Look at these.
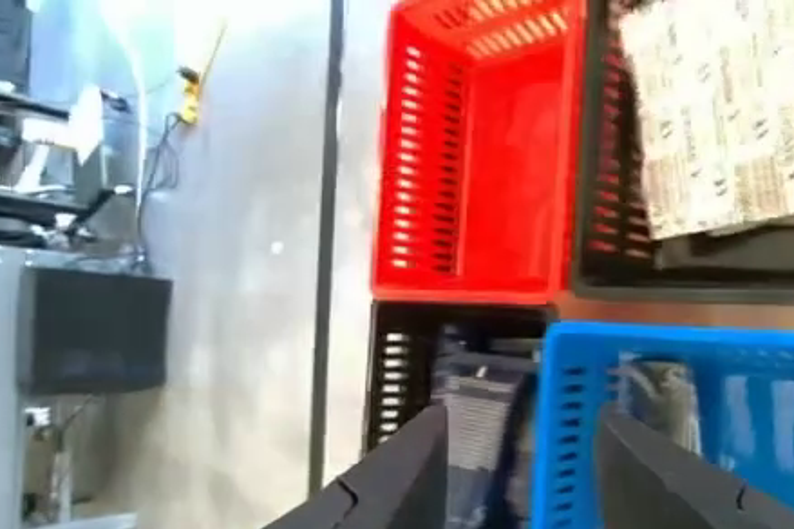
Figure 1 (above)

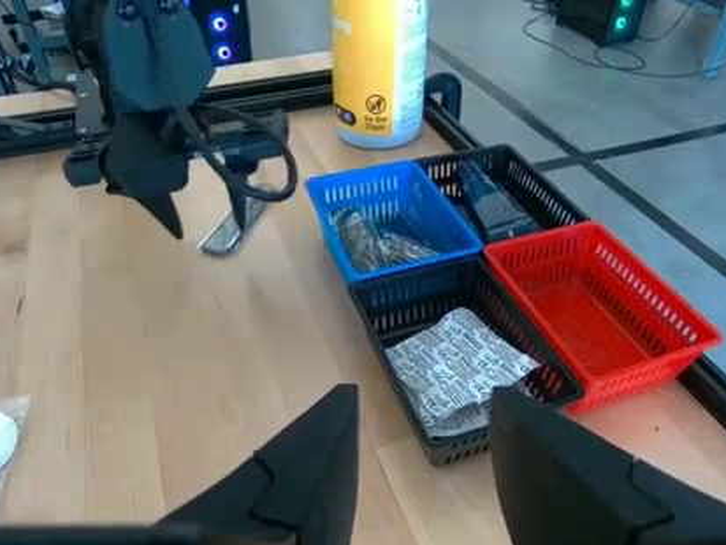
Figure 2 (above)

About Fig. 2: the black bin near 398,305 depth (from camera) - 46 centimetres.
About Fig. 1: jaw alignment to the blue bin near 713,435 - 9 centimetres to the right and 7 centimetres down.
